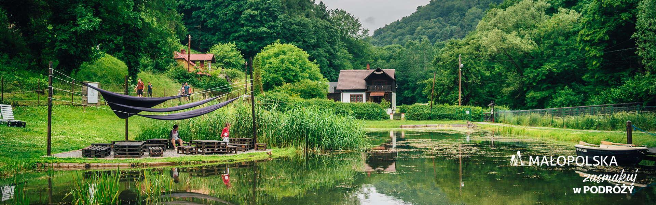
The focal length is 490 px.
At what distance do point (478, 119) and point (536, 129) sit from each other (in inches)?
728

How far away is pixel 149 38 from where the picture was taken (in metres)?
31.2

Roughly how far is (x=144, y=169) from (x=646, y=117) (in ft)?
73.9

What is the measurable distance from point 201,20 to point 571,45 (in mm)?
52471

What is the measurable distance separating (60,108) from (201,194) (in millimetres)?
18645

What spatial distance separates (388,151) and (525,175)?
7487 millimetres

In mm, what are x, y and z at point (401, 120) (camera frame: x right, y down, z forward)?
(6976, 1732, 46531)

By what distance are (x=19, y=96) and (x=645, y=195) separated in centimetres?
2780

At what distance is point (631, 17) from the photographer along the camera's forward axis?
32.7 m

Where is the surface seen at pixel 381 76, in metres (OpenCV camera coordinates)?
(6.91, -3.40, 63.88)

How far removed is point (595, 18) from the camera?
34.9 metres

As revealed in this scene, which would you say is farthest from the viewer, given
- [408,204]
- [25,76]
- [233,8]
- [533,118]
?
[233,8]

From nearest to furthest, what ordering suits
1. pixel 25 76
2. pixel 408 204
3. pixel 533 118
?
1. pixel 408 204
2. pixel 25 76
3. pixel 533 118

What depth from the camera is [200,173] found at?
1338 centimetres

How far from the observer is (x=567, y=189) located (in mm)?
10836

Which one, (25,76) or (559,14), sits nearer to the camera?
(25,76)

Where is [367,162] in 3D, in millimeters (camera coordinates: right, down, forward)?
(1327, 2017, 16516)

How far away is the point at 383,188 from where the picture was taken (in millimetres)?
11344

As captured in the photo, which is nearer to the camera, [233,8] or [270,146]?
[270,146]

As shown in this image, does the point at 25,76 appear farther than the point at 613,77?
No

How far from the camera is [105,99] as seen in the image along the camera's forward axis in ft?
50.4

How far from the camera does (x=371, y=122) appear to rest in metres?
43.7

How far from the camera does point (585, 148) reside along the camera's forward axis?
1498 centimetres
